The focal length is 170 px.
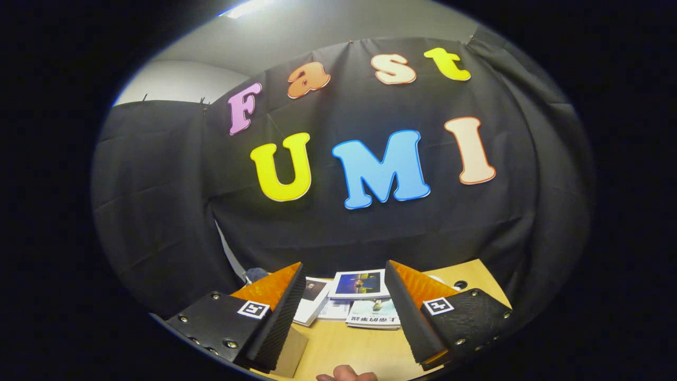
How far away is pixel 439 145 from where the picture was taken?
56.3cm

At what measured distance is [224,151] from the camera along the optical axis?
802 millimetres

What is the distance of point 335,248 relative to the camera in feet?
2.478

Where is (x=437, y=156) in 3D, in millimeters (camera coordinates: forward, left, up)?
(574, -349, 177)

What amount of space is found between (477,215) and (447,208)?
0.156m

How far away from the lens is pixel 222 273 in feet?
2.803

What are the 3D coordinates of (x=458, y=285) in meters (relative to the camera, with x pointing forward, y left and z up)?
(0.470, -0.430, -0.382)

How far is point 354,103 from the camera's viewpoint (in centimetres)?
61.0

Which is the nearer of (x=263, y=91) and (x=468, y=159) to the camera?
(x=468, y=159)

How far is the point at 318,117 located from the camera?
65.6 centimetres

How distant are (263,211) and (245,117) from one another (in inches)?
23.41

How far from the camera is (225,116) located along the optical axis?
76.4 cm

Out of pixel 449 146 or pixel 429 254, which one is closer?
pixel 449 146

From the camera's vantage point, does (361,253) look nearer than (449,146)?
No

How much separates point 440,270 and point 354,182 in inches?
22.56

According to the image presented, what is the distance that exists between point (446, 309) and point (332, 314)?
1.803 ft

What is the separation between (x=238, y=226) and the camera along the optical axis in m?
0.871

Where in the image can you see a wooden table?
(349,344)

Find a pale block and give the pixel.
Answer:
(291, 352)
